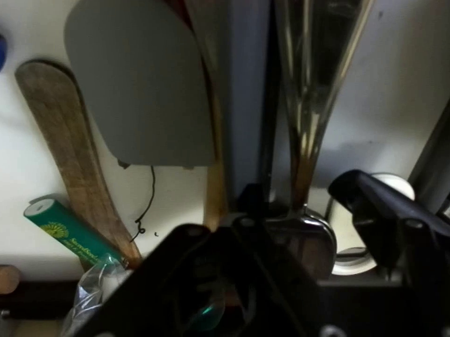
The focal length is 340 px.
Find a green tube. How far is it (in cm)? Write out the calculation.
Location: (51, 216)
Edge pixels: (34, 203), (103, 255)
Span in the image = √((103 − 34)² + (255 − 203)²) = 86 px
True span ≈ 5.8 cm
Distance = focal length × true span ÷ span in the image = 340 × 5.8 ÷ 86 = 22.9 cm
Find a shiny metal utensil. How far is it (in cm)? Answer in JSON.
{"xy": [320, 25], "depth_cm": 11.5}
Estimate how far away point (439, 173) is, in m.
0.187
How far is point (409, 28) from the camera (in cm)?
13.6
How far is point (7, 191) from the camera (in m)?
0.219
